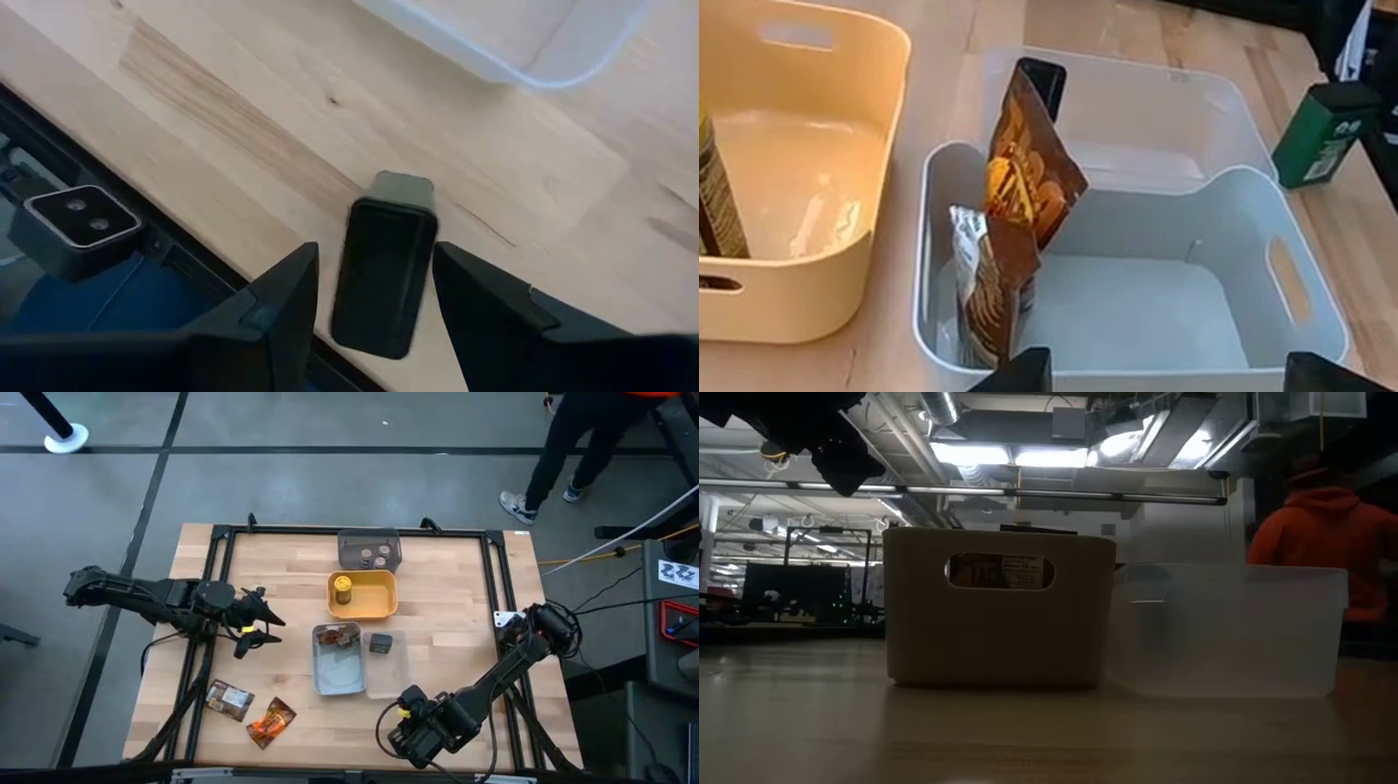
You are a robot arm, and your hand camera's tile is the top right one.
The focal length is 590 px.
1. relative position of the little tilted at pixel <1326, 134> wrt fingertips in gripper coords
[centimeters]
right by 15.6, up by 0.6, forward by 35.2
